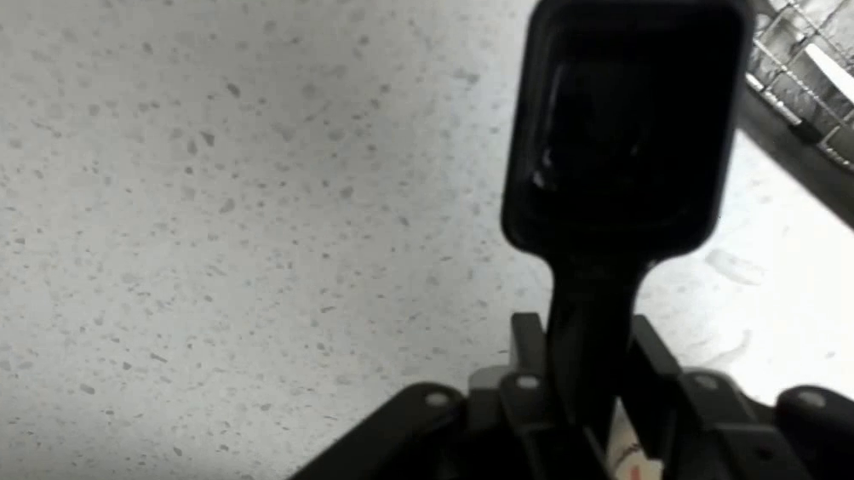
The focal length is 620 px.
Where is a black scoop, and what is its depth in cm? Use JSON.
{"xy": [629, 121], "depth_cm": 12.2}
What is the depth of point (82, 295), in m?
0.211
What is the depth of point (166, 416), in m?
0.243
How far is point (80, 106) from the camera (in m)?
0.175
